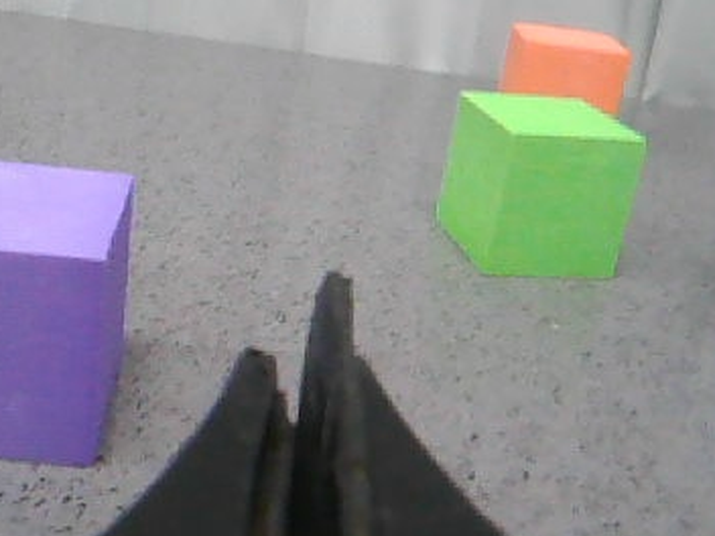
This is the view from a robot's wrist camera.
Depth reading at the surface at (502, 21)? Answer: about 74.1 cm
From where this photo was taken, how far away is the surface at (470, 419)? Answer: about 31.4 cm
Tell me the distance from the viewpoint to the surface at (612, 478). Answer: about 29.7 cm
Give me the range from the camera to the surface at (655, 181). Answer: about 57.5 cm
